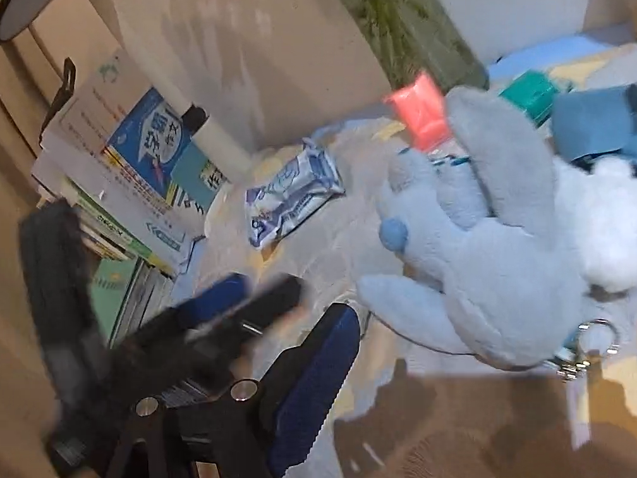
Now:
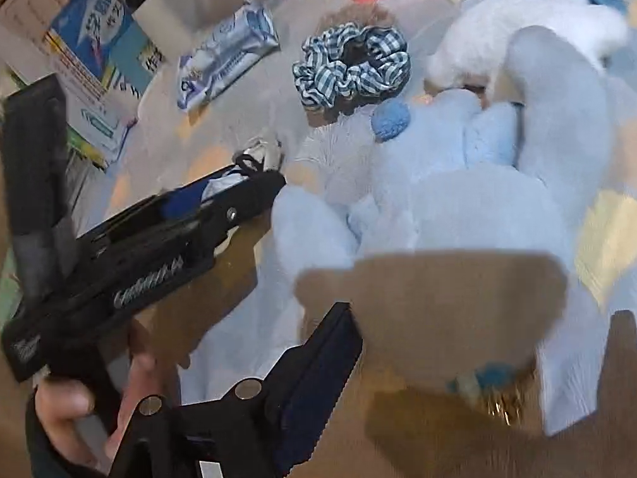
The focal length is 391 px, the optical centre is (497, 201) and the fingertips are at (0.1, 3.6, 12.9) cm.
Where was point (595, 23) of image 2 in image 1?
out of view
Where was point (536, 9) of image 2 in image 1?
[586, 197]
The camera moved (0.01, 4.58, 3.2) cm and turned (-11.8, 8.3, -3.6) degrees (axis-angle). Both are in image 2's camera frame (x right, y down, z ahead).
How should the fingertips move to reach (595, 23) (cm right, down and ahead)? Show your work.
Same point in image 1: out of view, so can't triangulate
Estimated depth ≈ 16.1 cm
Right of the camera ≈ 4.5 cm
Down from the camera ≈ -8.1 cm
From the fingertips = (right, down, depth) - fingertips = (4.5, -8.1, 16.1) - (0.1, 3.6, 12.9) = (4.4, -11.7, 3.2) cm
Is that point where the fingertips would close? no
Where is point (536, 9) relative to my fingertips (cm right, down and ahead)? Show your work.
Same point in image 1: (586, 197)
Lens distortion: too large to triangulate
Estimated depth ≈ 16.8 cm
Right of the camera ≈ 1.8 cm
Down from the camera ≈ -9.1 cm
From the fingertips = (right, down, depth) - fingertips = (1.8, -9.1, 16.8) - (0.1, 3.6, 12.9) = (1.7, -12.7, 3.9) cm
Is that point where the fingertips would close? no
